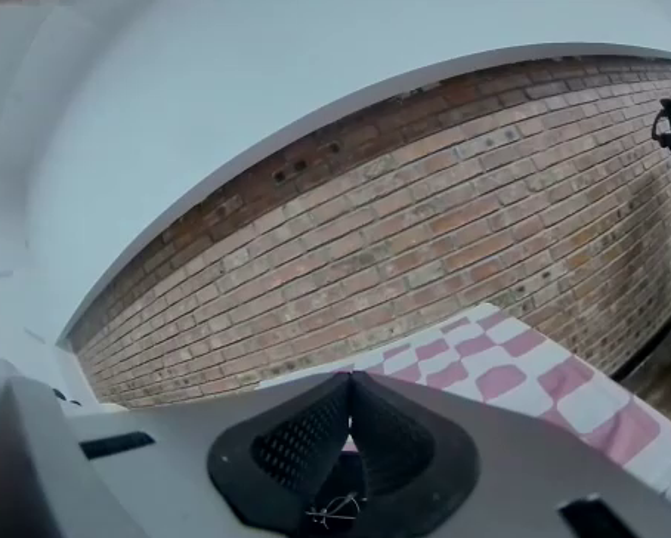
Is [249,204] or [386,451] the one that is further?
[249,204]

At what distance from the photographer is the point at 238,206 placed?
0.715 meters

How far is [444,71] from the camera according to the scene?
1.491ft

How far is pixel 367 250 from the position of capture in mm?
647

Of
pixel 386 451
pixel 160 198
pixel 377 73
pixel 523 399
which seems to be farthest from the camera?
pixel 160 198

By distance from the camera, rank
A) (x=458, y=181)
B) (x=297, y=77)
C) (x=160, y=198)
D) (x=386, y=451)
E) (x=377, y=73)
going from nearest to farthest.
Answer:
1. (x=386, y=451)
2. (x=377, y=73)
3. (x=297, y=77)
4. (x=458, y=181)
5. (x=160, y=198)

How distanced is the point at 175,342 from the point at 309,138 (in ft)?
3.203

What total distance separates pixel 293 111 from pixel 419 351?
70.1cm

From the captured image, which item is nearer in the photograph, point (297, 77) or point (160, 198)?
point (297, 77)

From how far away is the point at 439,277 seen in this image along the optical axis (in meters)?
0.613

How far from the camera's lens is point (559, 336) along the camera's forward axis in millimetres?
543

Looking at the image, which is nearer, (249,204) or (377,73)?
(377,73)

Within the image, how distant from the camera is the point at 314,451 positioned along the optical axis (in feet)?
0.252

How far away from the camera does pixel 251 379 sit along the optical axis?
789 mm

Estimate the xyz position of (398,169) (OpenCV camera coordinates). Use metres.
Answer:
(0.180, -0.292, 0.601)

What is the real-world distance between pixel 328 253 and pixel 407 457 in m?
0.620

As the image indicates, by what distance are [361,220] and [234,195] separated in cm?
44.0

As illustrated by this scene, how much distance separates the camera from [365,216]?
63.6 centimetres

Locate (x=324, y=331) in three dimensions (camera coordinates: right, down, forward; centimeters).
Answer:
(-3.7, 20.1, 70.4)

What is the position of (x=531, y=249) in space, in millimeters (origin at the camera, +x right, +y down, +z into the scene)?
(603, -61, 542)

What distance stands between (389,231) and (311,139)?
1.236ft

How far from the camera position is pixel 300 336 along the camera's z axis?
723mm

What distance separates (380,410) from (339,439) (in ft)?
0.113
